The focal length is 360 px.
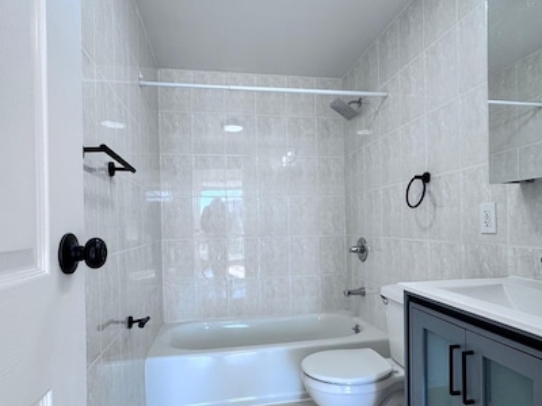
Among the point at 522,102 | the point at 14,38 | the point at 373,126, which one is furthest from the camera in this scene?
the point at 373,126

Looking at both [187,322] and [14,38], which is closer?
[14,38]

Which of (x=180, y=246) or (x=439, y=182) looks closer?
(x=439, y=182)

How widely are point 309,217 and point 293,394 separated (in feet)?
4.54

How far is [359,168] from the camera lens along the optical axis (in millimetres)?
2737

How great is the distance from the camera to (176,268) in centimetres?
284

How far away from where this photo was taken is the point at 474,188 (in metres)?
1.53

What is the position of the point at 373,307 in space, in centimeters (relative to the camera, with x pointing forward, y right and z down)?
(247, 72, 75)

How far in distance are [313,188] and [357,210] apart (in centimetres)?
45

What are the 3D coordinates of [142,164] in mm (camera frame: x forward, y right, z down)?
(2162, -755, -219)

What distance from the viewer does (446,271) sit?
1.68 m

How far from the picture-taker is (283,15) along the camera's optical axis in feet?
7.12

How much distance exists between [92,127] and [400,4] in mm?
1769

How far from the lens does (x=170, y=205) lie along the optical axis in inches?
113

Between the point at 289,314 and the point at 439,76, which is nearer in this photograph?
the point at 439,76

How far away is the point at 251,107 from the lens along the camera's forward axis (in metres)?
3.00

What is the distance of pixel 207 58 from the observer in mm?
2717

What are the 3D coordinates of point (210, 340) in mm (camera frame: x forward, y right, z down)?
(2707, -462, 1064)

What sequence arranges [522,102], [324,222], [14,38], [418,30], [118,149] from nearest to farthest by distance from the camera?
[14,38]
[522,102]
[118,149]
[418,30]
[324,222]

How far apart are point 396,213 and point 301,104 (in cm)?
135

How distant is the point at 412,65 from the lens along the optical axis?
2007mm

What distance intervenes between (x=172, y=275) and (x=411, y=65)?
7.21ft

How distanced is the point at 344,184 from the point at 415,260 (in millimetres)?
1207
